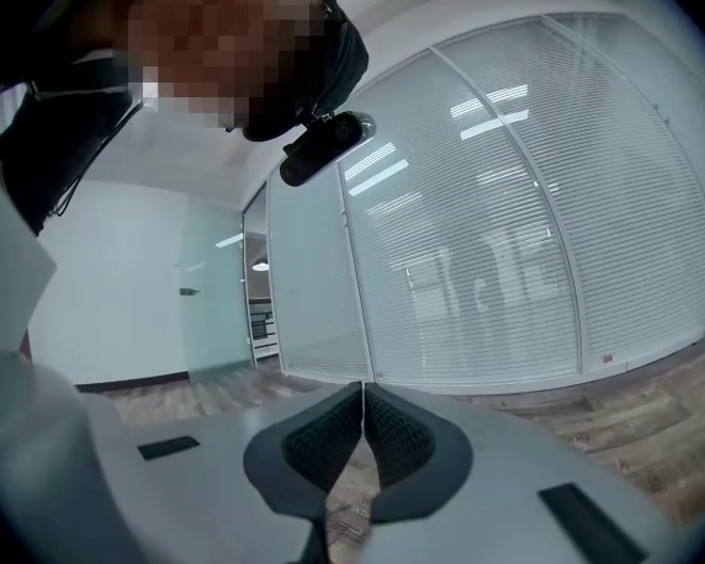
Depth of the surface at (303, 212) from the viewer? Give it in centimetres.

142.8cm

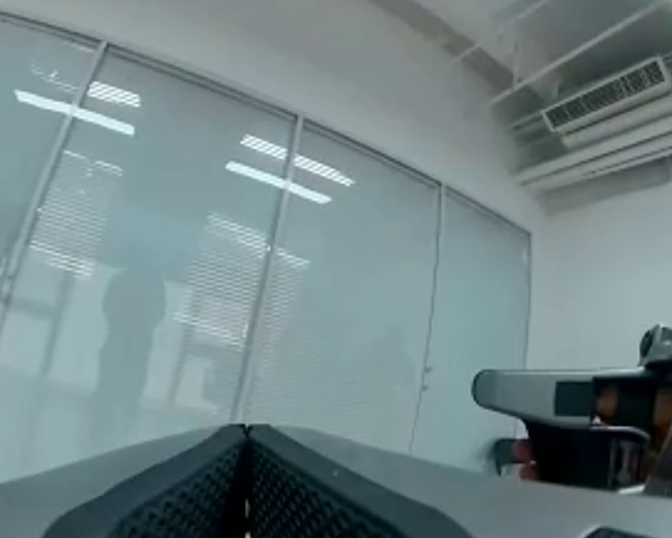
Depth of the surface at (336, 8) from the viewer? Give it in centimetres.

205.1cm

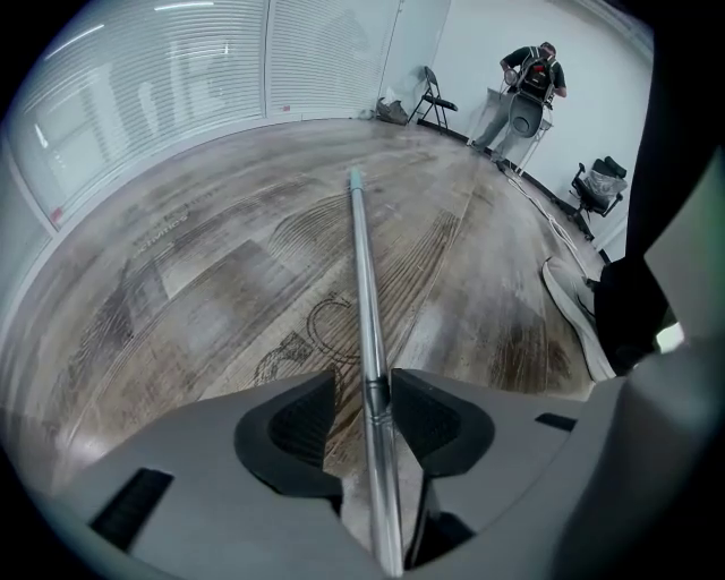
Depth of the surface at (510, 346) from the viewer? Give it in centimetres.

14.4cm

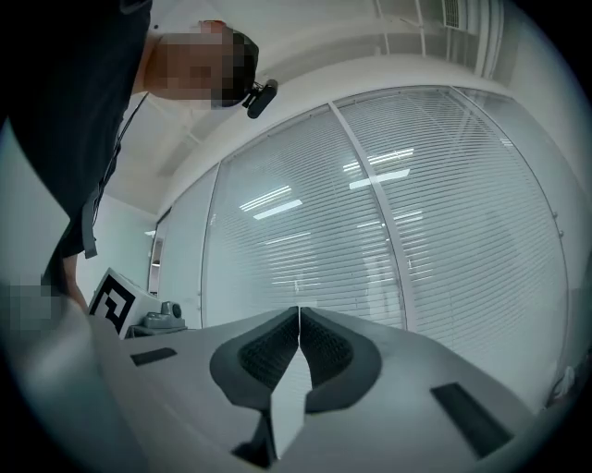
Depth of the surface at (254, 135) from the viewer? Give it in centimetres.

96.0cm

